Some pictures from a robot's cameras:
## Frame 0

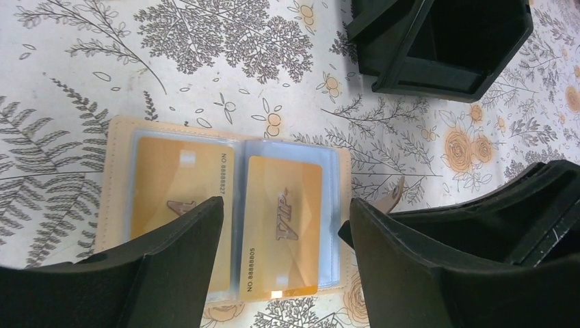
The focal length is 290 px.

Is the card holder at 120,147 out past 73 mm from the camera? yes
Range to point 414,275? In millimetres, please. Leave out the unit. 75
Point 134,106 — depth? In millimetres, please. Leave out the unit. 167
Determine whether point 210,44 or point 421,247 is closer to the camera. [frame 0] point 421,247
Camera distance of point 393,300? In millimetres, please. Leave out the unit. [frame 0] 91
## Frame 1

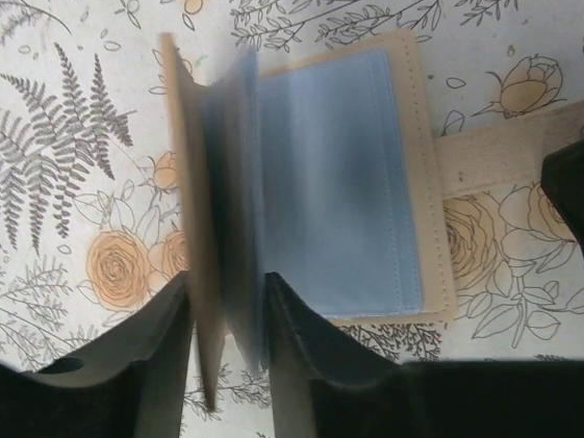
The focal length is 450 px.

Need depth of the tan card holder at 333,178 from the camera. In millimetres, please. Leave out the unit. 177
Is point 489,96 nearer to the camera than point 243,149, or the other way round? point 243,149
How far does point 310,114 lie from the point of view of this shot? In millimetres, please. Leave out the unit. 178
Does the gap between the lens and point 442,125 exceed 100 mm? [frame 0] yes
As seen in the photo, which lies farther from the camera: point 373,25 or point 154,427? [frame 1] point 373,25
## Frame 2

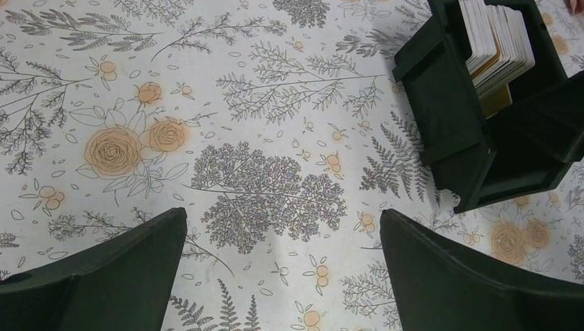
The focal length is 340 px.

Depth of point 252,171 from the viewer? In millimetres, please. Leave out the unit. 282
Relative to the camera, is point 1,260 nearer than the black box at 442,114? yes
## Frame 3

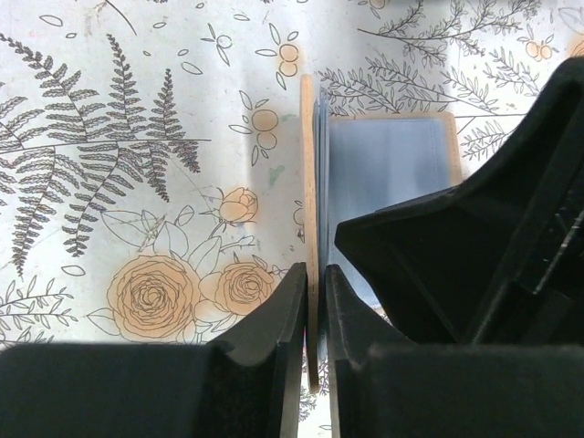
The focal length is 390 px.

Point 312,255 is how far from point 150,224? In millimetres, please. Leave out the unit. 91
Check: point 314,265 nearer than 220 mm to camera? yes
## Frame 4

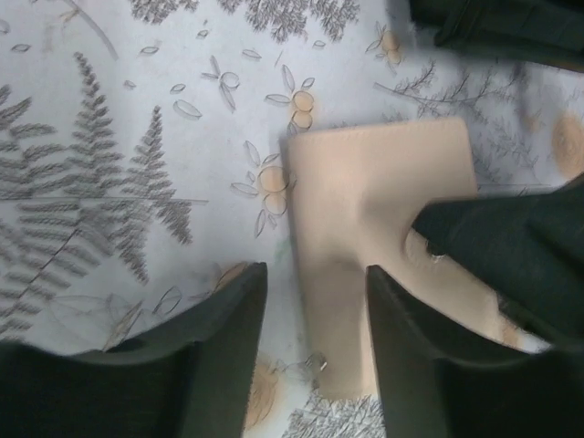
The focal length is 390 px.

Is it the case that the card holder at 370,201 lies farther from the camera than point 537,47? no
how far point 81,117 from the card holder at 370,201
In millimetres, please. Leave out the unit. 106
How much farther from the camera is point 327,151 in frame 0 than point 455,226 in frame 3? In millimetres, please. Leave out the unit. 101
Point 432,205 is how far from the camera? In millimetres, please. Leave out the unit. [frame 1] 167
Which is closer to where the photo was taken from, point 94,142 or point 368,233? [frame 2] point 94,142
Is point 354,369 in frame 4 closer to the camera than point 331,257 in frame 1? yes
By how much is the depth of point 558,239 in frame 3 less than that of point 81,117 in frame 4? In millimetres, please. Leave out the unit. 59
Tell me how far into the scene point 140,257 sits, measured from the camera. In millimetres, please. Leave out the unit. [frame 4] 137
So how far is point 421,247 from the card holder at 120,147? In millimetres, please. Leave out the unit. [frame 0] 157
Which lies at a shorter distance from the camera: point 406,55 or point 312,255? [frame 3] point 312,255
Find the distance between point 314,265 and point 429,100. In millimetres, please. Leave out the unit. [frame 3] 135
